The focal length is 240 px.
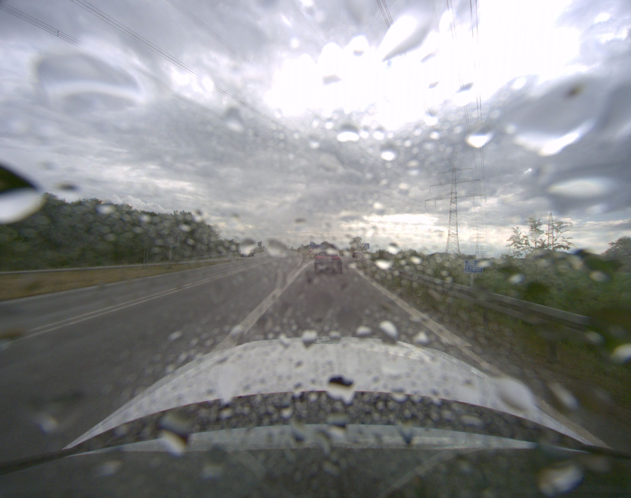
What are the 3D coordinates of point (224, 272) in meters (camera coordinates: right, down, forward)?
(-6.10, 1.56, 15.06)

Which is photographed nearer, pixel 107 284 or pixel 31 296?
pixel 31 296

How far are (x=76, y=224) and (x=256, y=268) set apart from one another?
97.0 meters

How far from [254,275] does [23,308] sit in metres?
8.13

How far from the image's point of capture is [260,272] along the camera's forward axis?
1526cm

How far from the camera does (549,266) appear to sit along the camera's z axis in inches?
264

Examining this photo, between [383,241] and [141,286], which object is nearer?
[141,286]

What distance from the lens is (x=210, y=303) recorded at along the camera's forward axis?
21.8 feet

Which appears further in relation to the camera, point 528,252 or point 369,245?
point 369,245

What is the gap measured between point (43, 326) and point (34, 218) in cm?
11160

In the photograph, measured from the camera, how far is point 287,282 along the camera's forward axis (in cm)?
1050

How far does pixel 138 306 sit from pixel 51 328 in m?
1.81

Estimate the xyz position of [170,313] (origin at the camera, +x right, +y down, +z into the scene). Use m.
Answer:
(-3.58, 1.56, 5.63)

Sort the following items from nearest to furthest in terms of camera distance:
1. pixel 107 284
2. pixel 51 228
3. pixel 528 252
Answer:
pixel 528 252 < pixel 107 284 < pixel 51 228

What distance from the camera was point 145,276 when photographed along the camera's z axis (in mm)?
13756

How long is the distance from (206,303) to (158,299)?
1.86 m

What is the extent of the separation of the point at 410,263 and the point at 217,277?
12.5 m

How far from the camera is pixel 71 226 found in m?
76.6

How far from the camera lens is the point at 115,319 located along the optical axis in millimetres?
5133

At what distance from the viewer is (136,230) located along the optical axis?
4131 cm

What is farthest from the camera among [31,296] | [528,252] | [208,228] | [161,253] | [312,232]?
[208,228]

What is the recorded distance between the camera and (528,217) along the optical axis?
23.3 feet

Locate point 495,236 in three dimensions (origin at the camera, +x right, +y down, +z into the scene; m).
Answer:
(4.50, -0.28, 6.04)
